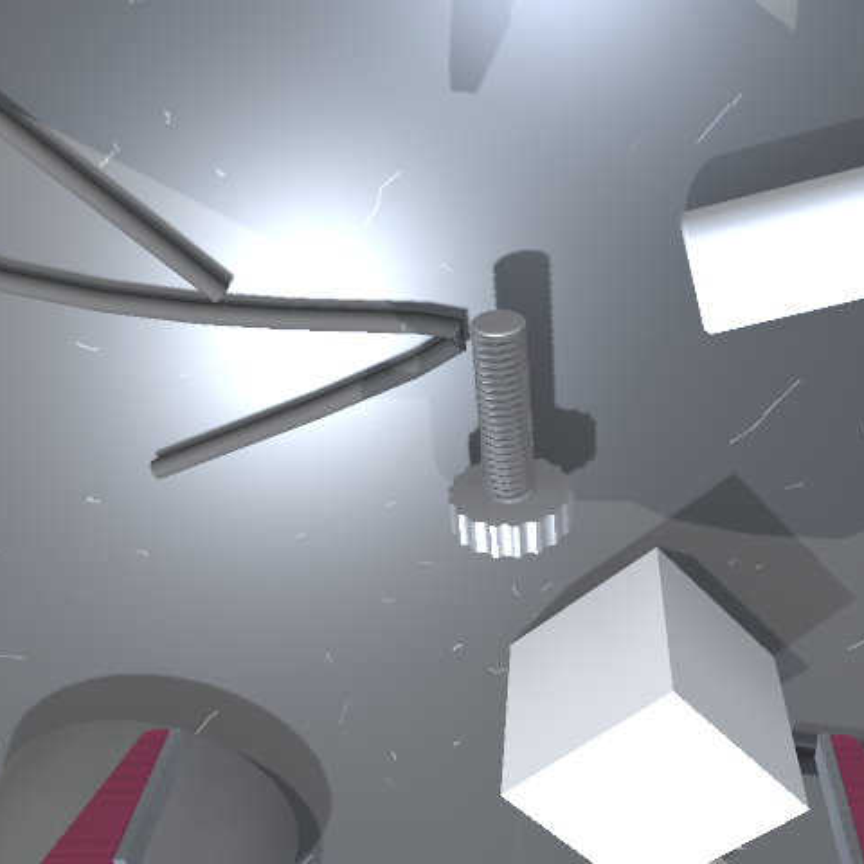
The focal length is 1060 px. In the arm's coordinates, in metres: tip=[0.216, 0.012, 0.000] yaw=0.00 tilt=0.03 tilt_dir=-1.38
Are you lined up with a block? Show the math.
Block: at (648, 724)
Going straight down, the gripper lands at: (524, 384)
Offset right in the image ≈ 0.027 m
Offset up in the image ≈ -0.065 m
Image right, in the arm's axes = (cos(yaw), sin(yaw)) = (cos(0.00), sin(0.00)) = (1.000, 0.000)
Image up, in the arm's axes = (-sin(yaw), cos(yaw)) = (0.000, 1.000)
Move = offset right × image right + offset up × image up = 0.027 × (1.000, 0.000) + (-0.065) × (0.000, 1.000) = (0.027, -0.065) m
Goal = tip + move = (0.216, 0.012) + (0.027, -0.065) = (0.243, -0.053) m
Distance to move = √(0.027² + (-0.065)²) = 0.070 m
Lined up (within 0.02 m)? 0.070 ≥ 0.02, so no
